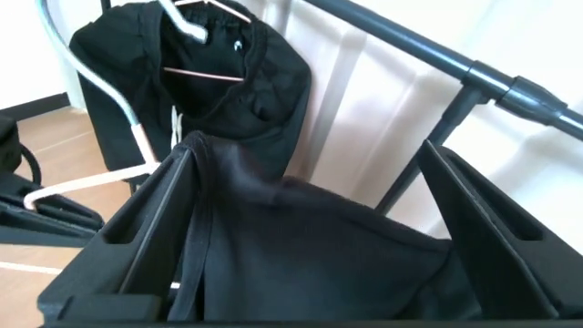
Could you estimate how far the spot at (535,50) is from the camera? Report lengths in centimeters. 37.5 centimeters
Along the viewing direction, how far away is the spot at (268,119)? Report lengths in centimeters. 57.8 centimeters
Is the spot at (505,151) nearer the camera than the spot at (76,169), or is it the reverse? the spot at (505,151)
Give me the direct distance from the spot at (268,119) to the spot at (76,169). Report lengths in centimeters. 133.9 centimeters
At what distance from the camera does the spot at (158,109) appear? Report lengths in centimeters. 56.7 centimeters
